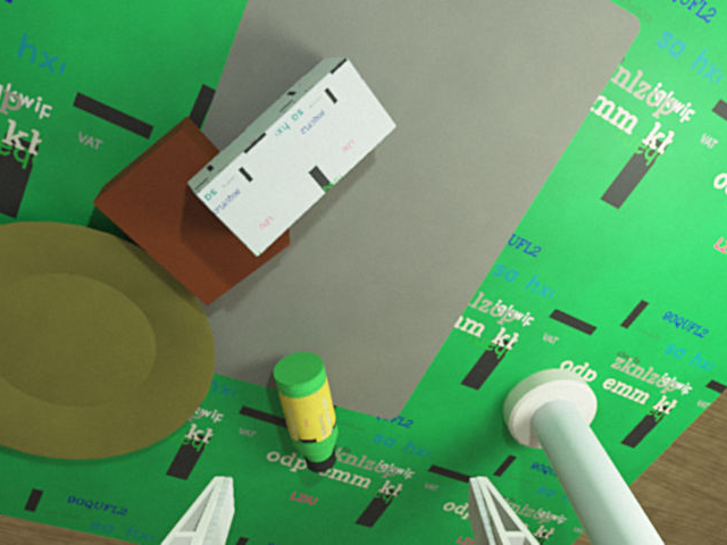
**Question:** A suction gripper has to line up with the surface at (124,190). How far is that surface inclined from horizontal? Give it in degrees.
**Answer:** approximately 0 degrees

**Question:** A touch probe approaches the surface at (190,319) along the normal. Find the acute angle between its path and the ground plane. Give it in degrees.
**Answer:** approximately 76 degrees

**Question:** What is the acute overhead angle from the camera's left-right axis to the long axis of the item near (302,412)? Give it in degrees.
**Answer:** approximately 82 degrees

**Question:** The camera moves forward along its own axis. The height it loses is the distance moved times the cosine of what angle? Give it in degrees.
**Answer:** approximately 31 degrees

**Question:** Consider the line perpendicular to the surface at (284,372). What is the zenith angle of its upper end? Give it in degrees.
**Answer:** approximately 90 degrees

